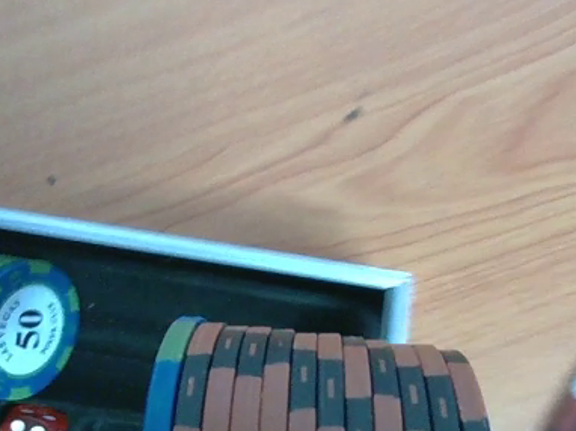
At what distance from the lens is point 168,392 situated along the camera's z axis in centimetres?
7.4

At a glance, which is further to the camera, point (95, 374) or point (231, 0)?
point (231, 0)

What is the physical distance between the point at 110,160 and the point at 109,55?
0.121 ft

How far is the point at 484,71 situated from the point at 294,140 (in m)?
0.08

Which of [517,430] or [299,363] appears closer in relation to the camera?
[299,363]

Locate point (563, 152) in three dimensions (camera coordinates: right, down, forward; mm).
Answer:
(102, -23, 216)

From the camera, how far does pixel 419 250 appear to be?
206mm

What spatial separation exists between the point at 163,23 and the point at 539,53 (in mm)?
137

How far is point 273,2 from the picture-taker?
0.22 m

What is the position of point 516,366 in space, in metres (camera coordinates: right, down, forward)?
(0.080, 0.053, 0.202)

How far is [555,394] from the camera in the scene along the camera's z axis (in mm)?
201

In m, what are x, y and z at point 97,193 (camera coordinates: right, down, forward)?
(-0.064, -0.007, 0.200)

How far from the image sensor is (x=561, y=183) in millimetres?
214

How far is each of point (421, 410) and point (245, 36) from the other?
0.17m

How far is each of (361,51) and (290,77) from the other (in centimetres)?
2.8

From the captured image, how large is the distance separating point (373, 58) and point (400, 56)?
1.0 centimetres

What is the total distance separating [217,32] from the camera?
0.21 metres

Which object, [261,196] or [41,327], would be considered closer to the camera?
[41,327]

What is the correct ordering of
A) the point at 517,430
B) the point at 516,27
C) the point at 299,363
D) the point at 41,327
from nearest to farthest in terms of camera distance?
the point at 299,363 < the point at 41,327 < the point at 517,430 < the point at 516,27

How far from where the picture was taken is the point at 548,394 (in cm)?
20.1

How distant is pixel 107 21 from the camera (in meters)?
0.21

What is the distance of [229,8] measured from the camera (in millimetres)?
214

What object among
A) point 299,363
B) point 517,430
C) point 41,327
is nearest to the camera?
point 299,363
